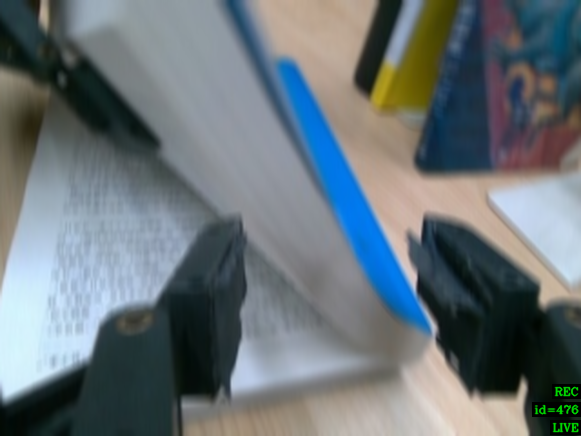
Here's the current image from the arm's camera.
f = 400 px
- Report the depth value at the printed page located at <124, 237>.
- Seen from the camera, the printed page located at <124, 237> lies at a depth of 21 centimeters.
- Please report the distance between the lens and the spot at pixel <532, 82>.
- In camera coordinates, the spot at pixel <532, 82> has a depth of 28 centimeters.
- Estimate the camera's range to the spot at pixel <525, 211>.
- Judging by eye, the spot at pixel <525, 211> is 28 centimeters from the camera.
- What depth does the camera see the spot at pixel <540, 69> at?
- The depth of the spot at pixel <540, 69> is 28 centimeters.
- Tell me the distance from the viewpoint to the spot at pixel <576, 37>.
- The distance from the camera to the spot at pixel <576, 37> is 27 centimeters.
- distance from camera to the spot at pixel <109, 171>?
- The range from the camera to the spot at pixel <109, 171> is 24 centimeters.
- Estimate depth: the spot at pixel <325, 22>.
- In this image, the depth of the spot at pixel <325, 22> is roughly 45 centimeters.
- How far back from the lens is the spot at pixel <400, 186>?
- The z-distance from the camera to the spot at pixel <400, 186> is 28 centimeters.
